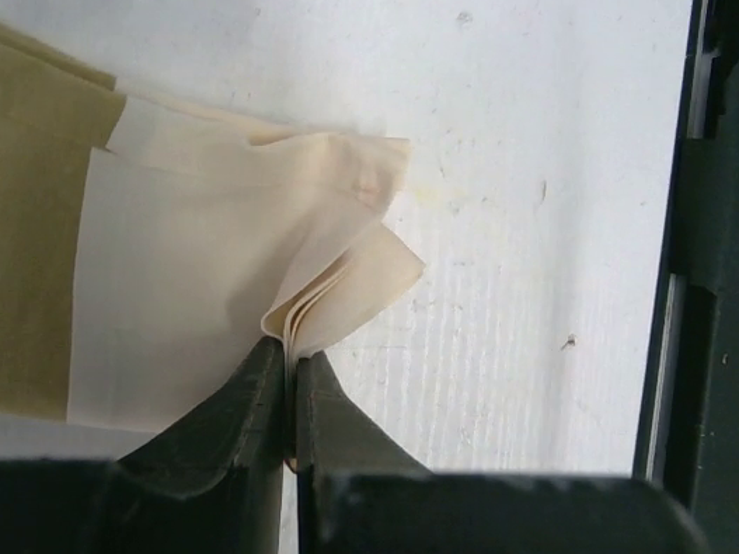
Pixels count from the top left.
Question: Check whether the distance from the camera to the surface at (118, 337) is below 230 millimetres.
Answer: yep

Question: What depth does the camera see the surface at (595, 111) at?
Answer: That's 204 millimetres.

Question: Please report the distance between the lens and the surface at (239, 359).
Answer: It's 148 millimetres away.

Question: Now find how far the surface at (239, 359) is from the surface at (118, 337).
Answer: Roughly 29 millimetres in a straight line.

